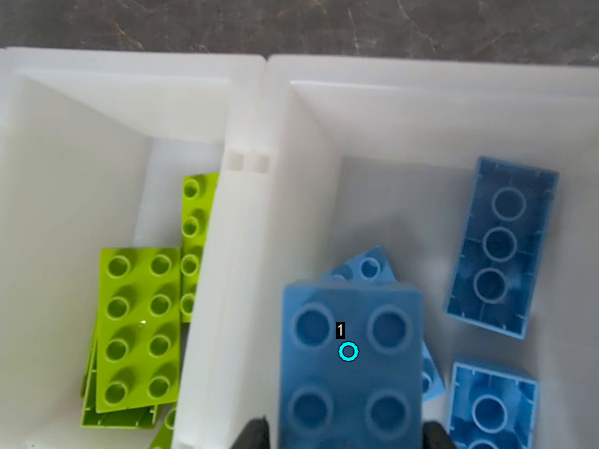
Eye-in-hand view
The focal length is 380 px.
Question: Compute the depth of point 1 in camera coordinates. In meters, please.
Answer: 0.078 m

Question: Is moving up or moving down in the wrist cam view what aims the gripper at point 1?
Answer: up

